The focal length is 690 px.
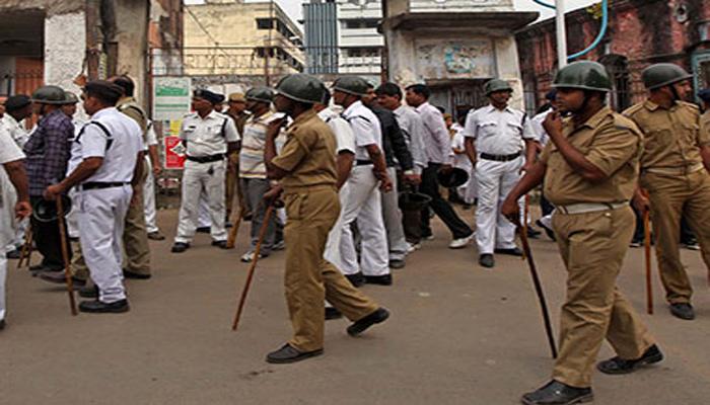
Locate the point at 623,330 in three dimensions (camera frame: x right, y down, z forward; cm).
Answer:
(142, 68, 364)

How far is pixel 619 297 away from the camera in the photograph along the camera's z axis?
11.7 feet

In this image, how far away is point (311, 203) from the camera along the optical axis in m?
3.92

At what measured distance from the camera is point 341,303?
4262 mm

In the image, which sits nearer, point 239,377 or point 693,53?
point 239,377

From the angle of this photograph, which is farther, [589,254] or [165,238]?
[165,238]

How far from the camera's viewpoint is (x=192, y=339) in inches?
172

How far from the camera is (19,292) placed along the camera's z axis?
18.6 feet

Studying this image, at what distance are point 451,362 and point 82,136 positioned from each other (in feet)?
9.81

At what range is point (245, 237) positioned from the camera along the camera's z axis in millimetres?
8523

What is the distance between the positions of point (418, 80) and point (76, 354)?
7.45 metres

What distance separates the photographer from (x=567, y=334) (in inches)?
131

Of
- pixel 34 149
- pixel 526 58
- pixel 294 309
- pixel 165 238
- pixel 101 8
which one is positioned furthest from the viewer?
pixel 526 58

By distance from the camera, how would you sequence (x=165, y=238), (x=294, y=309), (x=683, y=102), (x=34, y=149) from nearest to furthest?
(x=294, y=309)
(x=683, y=102)
(x=34, y=149)
(x=165, y=238)

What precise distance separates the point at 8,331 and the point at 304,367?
6.92 feet

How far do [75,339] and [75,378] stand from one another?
29.0 inches

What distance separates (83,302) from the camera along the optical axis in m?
5.12

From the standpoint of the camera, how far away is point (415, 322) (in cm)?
477

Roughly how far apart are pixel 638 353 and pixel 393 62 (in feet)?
24.7

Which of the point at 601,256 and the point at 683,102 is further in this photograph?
the point at 683,102

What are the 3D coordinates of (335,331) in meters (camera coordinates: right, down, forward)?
(-0.13, 0.86, 4.55)

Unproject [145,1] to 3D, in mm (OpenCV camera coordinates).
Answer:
(-3302, -3174, 10836)

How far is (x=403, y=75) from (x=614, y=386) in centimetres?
744
